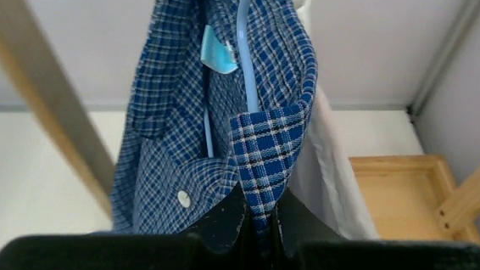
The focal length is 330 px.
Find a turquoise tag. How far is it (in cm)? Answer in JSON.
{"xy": [216, 56], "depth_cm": 18.7}
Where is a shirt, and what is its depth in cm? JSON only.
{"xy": [164, 166], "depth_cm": 22.1}
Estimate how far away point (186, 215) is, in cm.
20.7
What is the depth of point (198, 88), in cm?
20.6
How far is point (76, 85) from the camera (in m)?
0.706
